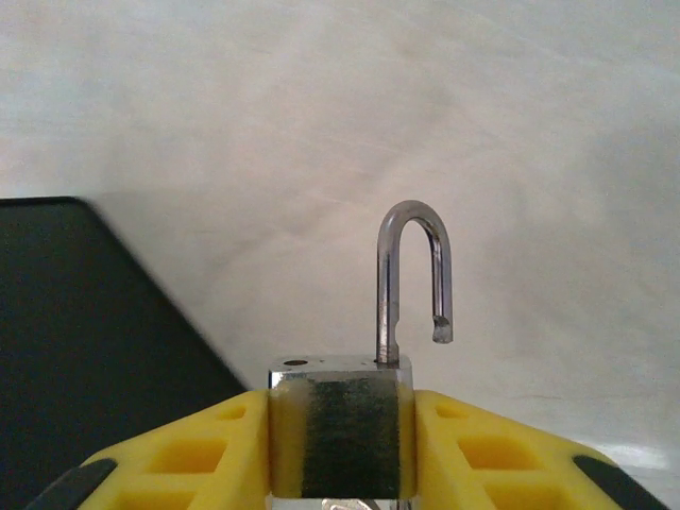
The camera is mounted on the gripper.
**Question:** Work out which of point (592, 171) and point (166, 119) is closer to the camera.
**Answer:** point (592, 171)

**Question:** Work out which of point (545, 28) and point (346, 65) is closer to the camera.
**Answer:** point (545, 28)

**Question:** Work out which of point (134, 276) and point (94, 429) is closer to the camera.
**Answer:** point (94, 429)

